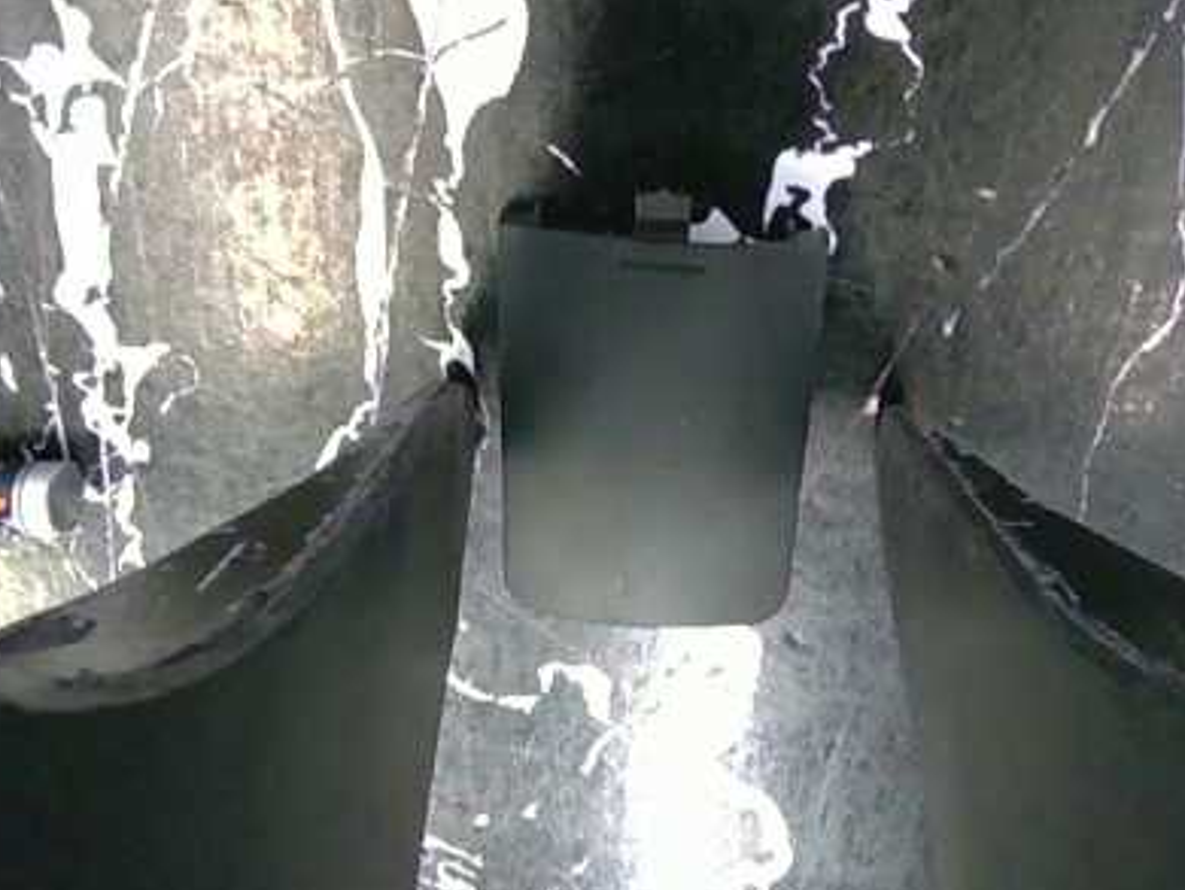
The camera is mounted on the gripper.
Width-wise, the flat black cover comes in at 3.8 centimeters.
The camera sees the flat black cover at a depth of 15.1 centimeters.
